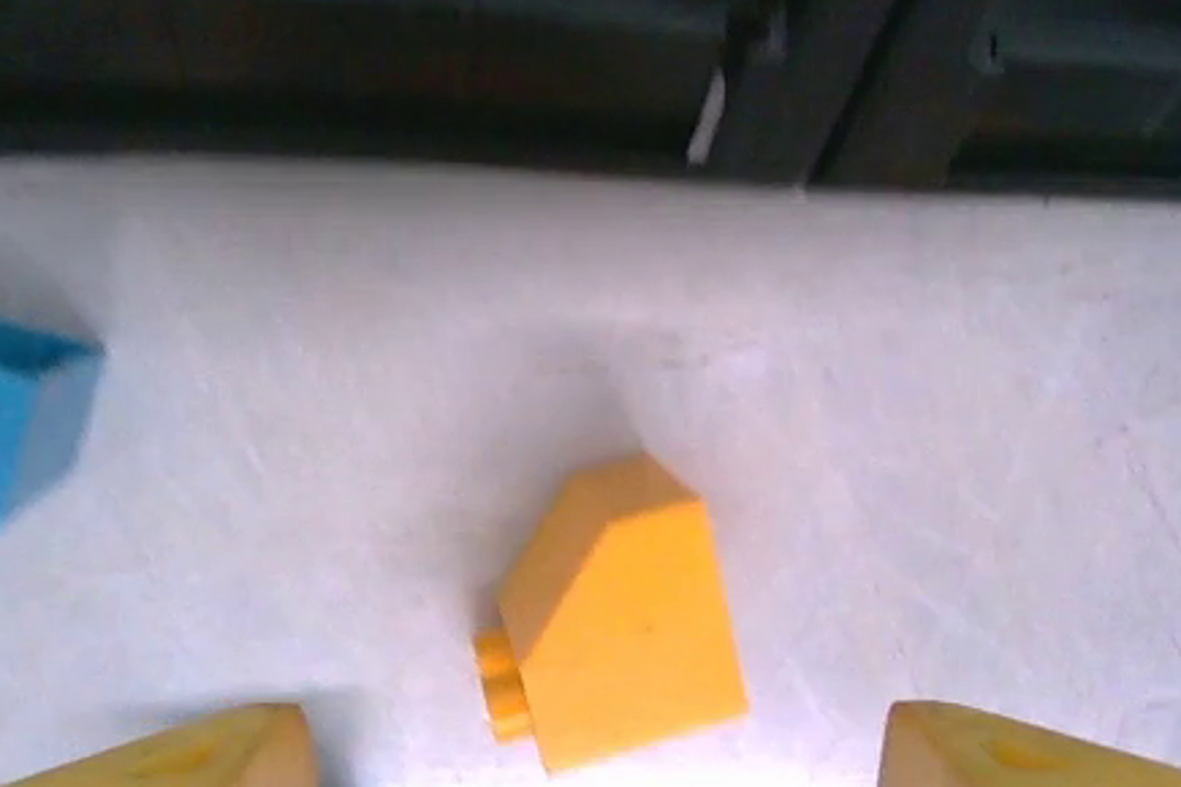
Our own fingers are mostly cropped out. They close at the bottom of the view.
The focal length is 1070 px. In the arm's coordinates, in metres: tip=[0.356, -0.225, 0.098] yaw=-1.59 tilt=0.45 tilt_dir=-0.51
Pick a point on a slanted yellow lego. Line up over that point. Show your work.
Slanted yellow lego: at (609, 628)
Where the gripper would land: (485, 553)
Offset right in the picture ≈ 0.013 m
Offset up in the picture ≈ -0.003 m
Picture right, in the arm's axes = (cos(yaw), sin(yaw)) = (cos(-1.59), sin(-1.59)) = (-0.019, -1.000)
Picture up, in the arm's axes = (-sin(yaw), cos(yaw)) = (1.000, -0.019)
Move = offset right × picture right + offset up × picture up = 0.013 × (-0.019, -1.000) + (-0.003) × (1.000, -0.019) = (-0.003, -0.013) m
Target = tip + move = (0.356, -0.225) + (-0.003, -0.013) = (0.353, -0.238) m
Length of the move = √((-0.003)² + (-0.013)²) = 0.013 m
Already lined up (within 0.02 m)? 0.013 < 0.02, so yes
